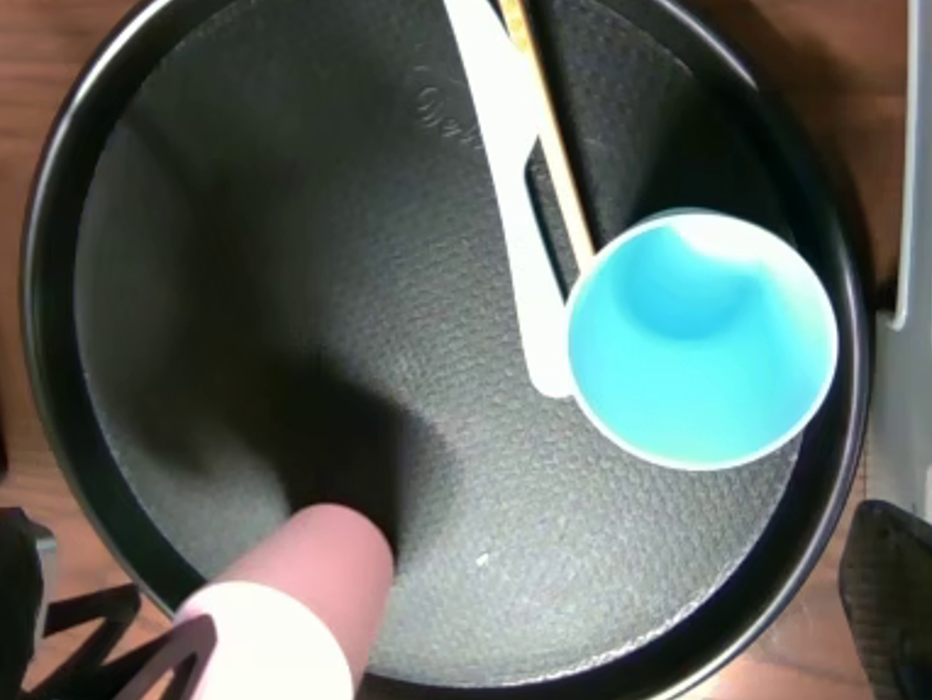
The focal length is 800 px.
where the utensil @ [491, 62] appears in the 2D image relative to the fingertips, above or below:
above
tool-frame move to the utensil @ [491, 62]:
right by 1 inch, up by 1 inch, forward by 9 inches
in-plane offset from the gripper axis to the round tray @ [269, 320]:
left by 3 inches and down by 4 inches
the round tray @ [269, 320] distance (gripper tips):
11 inches
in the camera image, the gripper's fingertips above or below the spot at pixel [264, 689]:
above
